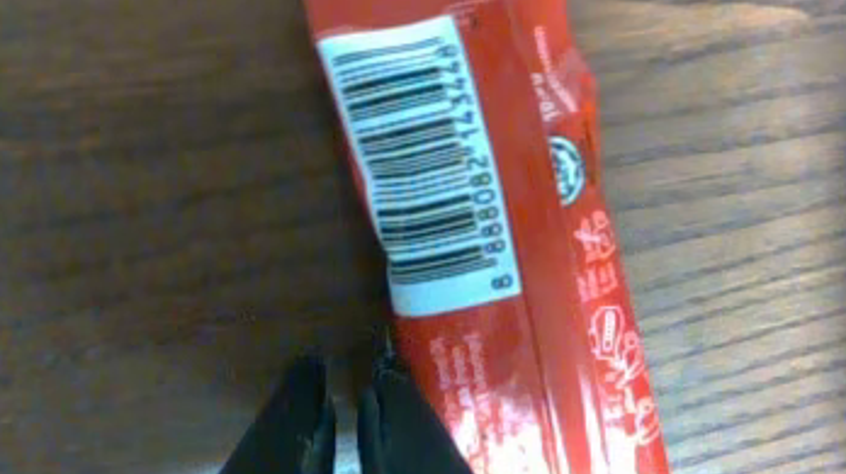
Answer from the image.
- Give me the longest visible dimension of the barcode.
A. 32 millimetres
B. 57 millimetres
- A
- Can you estimate how wide the barcode actually is?
- 14 millimetres
- Depth reading at the barcode?
A. 185 millimetres
B. 86 millimetres
- B
- How far is the red crimped snack packet from me, looking through this camera?
A. 86 millimetres
B. 40 millimetres
- A
